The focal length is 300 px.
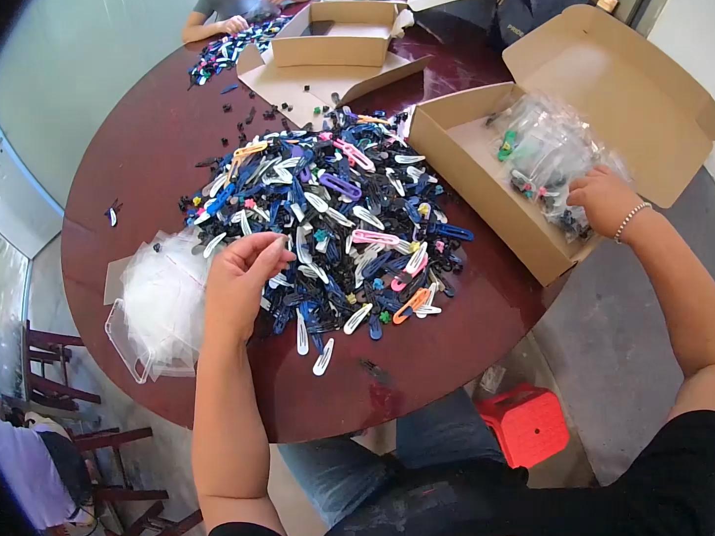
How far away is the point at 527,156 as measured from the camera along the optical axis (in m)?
0.416

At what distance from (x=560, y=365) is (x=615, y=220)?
39.42 inches

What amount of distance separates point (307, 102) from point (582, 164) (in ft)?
1.704

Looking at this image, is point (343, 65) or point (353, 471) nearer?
point (353, 471)

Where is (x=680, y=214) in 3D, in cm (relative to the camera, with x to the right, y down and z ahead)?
(55.5, -9.5, 29.2)

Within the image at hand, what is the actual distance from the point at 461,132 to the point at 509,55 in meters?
0.214

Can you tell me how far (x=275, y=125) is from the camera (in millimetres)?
520

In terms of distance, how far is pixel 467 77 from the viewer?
0.854 meters

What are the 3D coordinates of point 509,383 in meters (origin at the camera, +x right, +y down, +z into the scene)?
(0.683, 0.547, 1.207)

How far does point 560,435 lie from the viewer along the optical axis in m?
0.771

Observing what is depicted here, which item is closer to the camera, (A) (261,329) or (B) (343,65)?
(A) (261,329)

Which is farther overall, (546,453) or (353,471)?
(546,453)

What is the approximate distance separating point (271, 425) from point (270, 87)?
2.117 feet

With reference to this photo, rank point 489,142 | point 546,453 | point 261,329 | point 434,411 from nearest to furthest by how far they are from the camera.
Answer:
point 261,329 → point 489,142 → point 434,411 → point 546,453

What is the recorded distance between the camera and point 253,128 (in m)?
0.526

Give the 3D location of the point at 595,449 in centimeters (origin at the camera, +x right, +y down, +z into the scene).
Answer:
(97.0, 81.5, 82.4)

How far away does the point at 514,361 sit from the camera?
1.204m

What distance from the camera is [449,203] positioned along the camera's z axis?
1.417 feet

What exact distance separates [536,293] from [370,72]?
22.74 inches

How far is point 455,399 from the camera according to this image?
551mm

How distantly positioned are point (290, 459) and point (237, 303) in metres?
0.448

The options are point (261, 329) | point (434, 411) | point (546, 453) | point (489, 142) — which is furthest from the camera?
point (546, 453)

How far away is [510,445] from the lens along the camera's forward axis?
2.521 feet
